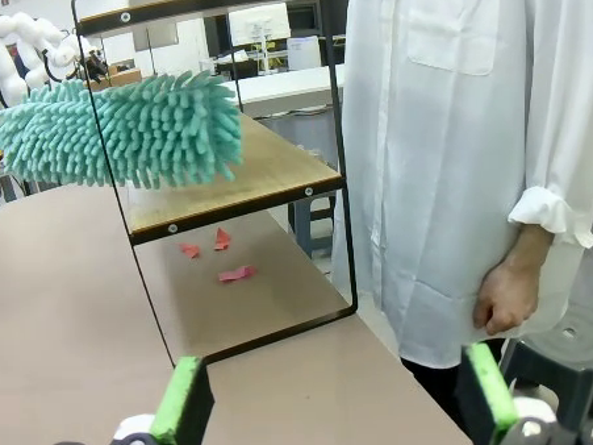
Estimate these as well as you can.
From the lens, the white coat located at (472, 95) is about 20 in away.
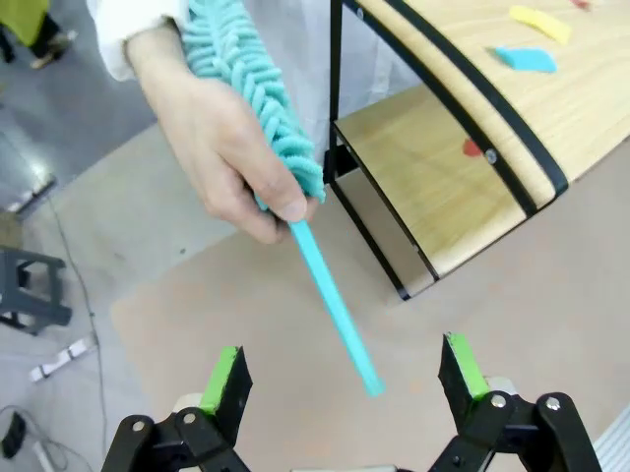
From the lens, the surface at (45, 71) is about 72 in away.
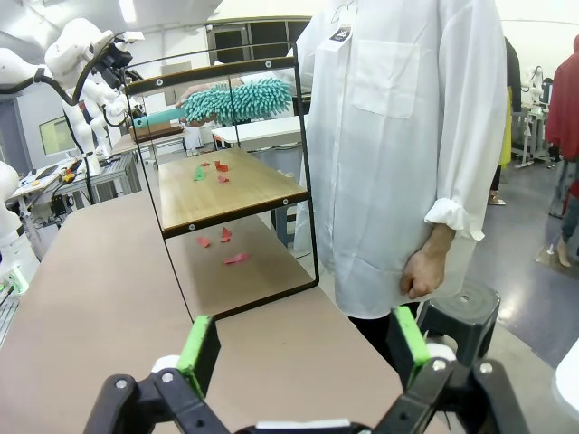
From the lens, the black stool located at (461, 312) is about 37 in away.
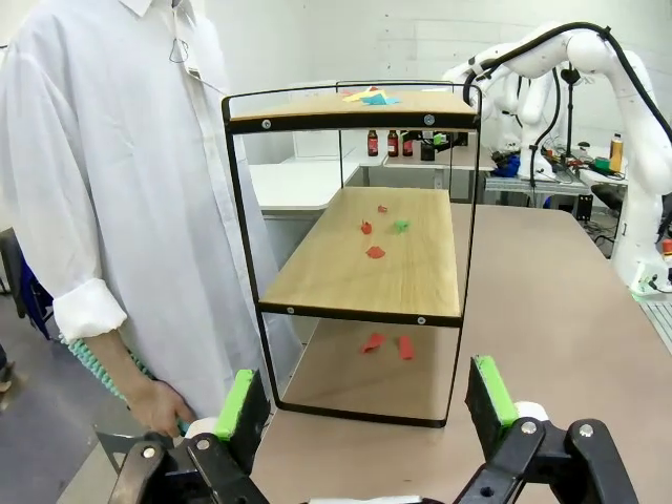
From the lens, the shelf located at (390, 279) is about 16 in away.
